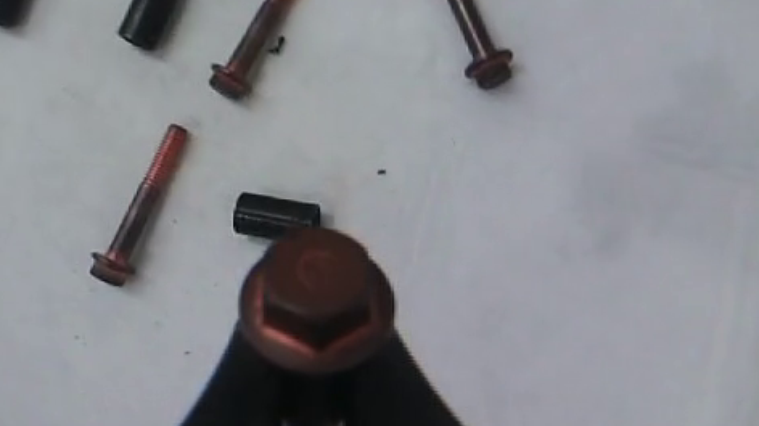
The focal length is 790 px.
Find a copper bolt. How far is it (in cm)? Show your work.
Location: (111, 267)
Edges: (102, 280), (187, 139)
Size in the image = sqrt((187 - 102)^2 + (280 - 139)^2) = 165 px
True size ≈ 7.2 cm
Distance = focal length * true size / size in the image = 790 * 7.2 / 165 = 34.5 cm
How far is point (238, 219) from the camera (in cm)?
33.9
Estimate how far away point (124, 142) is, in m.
0.37
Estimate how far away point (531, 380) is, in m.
0.32
